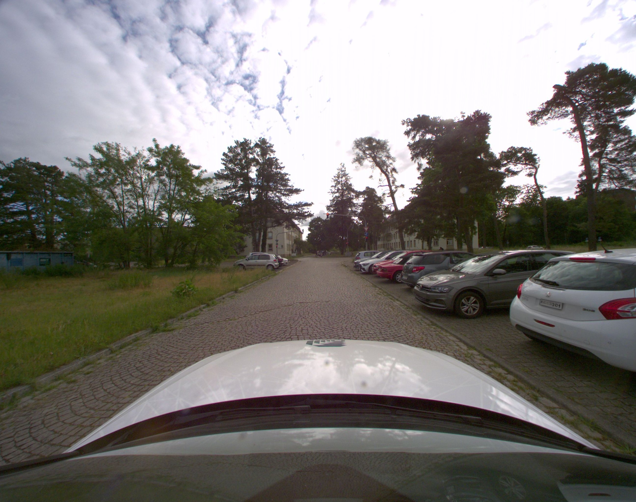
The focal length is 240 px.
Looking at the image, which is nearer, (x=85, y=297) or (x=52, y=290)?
(x=85, y=297)

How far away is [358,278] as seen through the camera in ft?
45.3

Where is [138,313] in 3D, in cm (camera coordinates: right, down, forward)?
(-427, 147, 551)

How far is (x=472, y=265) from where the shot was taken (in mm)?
5920

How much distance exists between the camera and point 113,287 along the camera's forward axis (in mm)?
10443

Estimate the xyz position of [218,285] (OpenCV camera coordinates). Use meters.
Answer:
(-4.25, 1.44, 9.74)

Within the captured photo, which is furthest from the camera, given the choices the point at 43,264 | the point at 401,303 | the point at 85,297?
the point at 43,264

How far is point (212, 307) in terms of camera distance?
735 centimetres

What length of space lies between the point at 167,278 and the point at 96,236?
26.8ft

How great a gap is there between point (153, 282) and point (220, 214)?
7690 millimetres

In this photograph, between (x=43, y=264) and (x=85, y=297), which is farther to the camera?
(x=43, y=264)

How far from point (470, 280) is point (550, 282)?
2.08m

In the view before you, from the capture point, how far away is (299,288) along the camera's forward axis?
9.72 metres

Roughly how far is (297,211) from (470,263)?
126 feet

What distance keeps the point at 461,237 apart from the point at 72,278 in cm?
3875

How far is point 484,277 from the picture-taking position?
17.6 ft

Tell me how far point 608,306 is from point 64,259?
26.2 metres

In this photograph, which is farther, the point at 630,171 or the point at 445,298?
the point at 630,171

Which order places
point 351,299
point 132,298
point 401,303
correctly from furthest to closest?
point 132,298 > point 351,299 > point 401,303

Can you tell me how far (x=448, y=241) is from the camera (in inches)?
3082

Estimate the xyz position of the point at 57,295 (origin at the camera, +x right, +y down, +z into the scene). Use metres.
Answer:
(-10.61, 1.80, 9.52)

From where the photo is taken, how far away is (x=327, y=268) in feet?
71.8

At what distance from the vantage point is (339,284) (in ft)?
36.0
